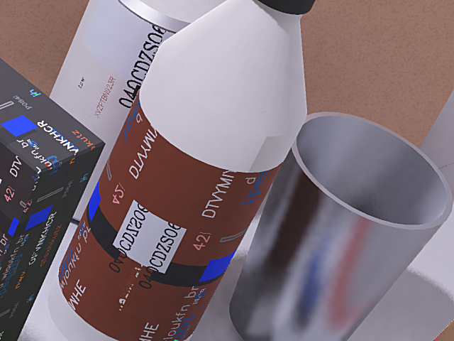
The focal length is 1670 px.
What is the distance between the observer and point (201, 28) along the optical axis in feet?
2.17

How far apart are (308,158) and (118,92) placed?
3.72 inches

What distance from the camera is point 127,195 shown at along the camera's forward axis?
686 mm

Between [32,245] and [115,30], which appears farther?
[115,30]

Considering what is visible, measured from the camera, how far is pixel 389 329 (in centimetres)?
82.9

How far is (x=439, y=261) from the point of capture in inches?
35.23

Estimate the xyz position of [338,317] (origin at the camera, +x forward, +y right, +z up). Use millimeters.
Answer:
(753, 50, -66)

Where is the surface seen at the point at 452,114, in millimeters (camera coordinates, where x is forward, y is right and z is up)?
(1031, 140, 35)

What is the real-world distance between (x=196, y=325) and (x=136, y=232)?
0.07 m

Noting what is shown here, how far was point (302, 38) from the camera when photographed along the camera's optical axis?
844mm

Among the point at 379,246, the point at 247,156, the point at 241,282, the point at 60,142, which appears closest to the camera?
the point at 60,142

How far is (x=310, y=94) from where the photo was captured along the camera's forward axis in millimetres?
865

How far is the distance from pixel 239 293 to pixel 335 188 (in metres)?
0.07

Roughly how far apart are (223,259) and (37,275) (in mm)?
140

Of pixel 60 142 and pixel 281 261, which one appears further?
pixel 281 261

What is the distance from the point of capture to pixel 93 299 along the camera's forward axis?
71.3cm

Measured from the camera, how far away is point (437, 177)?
30.02 inches

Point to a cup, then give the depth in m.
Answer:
[330, 242], 0.723 m
